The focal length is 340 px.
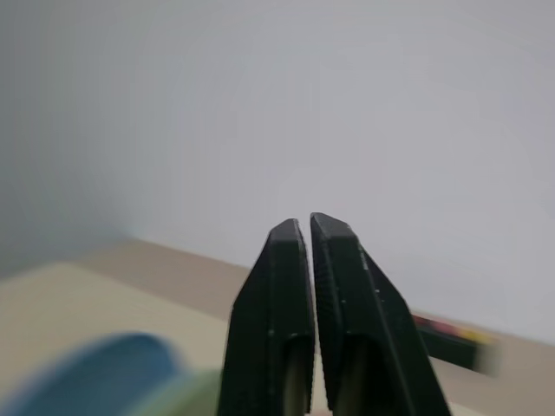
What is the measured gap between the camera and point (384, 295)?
0.215ft

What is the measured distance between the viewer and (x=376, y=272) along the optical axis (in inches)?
2.75

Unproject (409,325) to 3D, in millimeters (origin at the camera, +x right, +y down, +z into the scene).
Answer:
(25, 21, 62)

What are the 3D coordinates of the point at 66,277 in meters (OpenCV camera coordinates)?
(-0.488, 0.166, 0.801)

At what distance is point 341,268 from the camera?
0.067m

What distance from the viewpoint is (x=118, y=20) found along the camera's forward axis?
31.34 inches

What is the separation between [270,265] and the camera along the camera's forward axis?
7.0cm

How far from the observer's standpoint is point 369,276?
0.216 ft

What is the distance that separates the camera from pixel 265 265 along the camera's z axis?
7.2 centimetres

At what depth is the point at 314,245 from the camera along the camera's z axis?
0.272ft

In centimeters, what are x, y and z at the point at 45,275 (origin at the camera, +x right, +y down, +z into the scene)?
(-54.7, 16.3, 81.4)

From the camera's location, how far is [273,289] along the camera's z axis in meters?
0.064
